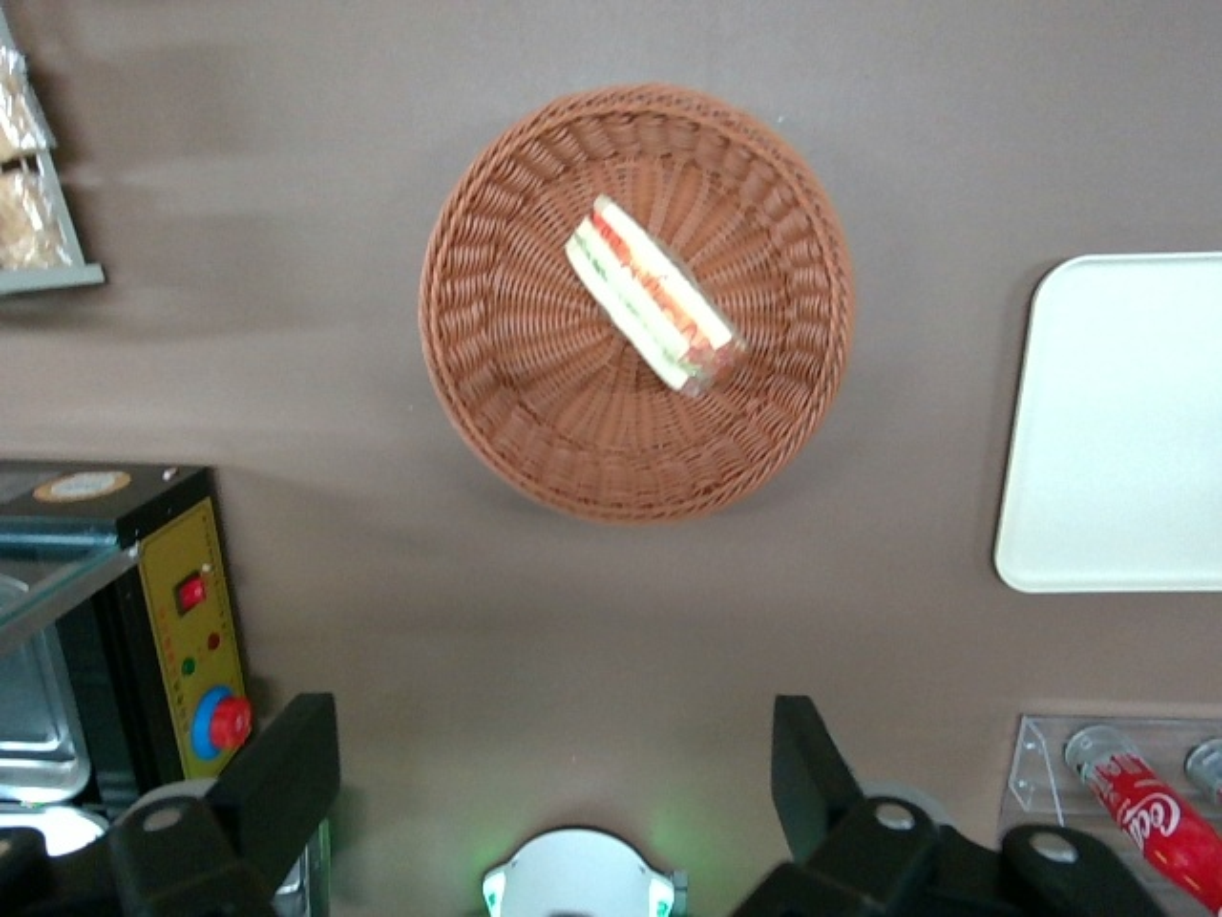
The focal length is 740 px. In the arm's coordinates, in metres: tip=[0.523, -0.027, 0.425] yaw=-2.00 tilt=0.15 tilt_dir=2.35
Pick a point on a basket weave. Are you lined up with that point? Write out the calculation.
Basket weave: at (548, 392)
Going straight down, the gripper lands at: (626, 372)
Error right in the picture: about -0.059 m
Error up in the picture: about -0.015 m
Picture right, in the arm's axes = (cos(yaw), sin(yaw)) = (cos(-2.00), sin(-2.00)) = (-0.416, -0.909)
Picture up, in the arm's axes = (-sin(yaw), cos(yaw)) = (0.909, -0.416)
Move = error right * picture right + error up * picture up = -0.059 * (-0.416, -0.909) + (-0.015) * (0.909, -0.416) = (0.011, 0.060) m
New position = tip + move = (0.523, -0.027) + (0.011, 0.060) = (0.534, 0.033) m
Length of the move = sqrt(0.011^2 + 0.060^2) = 0.061 m
Lined up (within 0.02 m)? 0.061 >= 0.02, so no
